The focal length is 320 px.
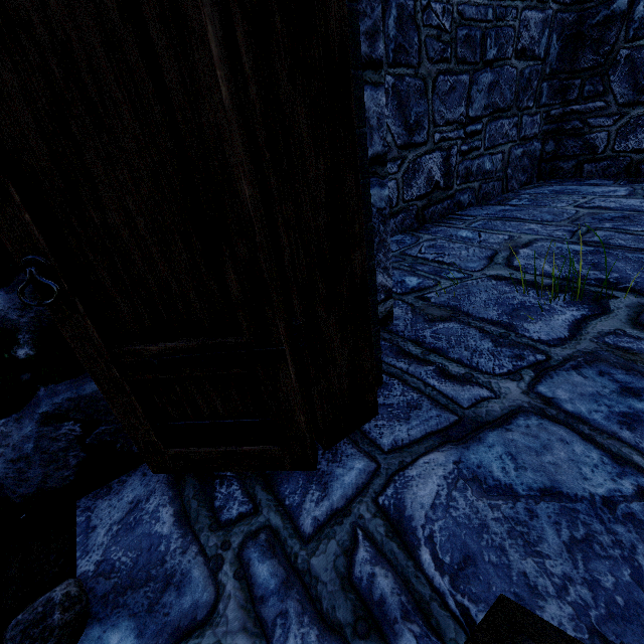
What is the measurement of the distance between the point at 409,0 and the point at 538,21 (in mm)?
2716

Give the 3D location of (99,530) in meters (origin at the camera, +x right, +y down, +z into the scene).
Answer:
(-0.96, 0.90, 1.39)

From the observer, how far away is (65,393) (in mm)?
1362

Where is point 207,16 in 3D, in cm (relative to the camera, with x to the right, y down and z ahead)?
(-24, -65, 69)

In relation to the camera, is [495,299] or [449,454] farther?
[495,299]

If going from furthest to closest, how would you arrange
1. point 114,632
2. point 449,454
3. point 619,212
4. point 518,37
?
point 518,37, point 619,212, point 449,454, point 114,632

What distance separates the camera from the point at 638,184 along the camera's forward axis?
492 cm

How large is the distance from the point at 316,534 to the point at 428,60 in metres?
4.82

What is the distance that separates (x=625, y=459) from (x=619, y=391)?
1.46 ft

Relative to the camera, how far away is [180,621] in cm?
108

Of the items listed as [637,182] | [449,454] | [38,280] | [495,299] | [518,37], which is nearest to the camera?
[38,280]

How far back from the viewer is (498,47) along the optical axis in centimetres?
437

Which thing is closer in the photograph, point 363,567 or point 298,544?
point 363,567

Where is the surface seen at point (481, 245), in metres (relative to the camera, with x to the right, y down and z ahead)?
(1.82, -0.88, 3.68)

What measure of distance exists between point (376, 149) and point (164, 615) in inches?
90.3

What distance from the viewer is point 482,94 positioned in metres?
4.49

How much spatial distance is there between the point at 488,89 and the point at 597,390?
472 centimetres

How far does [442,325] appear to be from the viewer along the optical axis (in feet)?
7.79

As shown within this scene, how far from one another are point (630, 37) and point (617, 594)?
286 inches

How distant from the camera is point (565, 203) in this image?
4609 millimetres

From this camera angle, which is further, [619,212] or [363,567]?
[619,212]

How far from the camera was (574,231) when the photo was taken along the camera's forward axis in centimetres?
361

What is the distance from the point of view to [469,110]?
175 inches
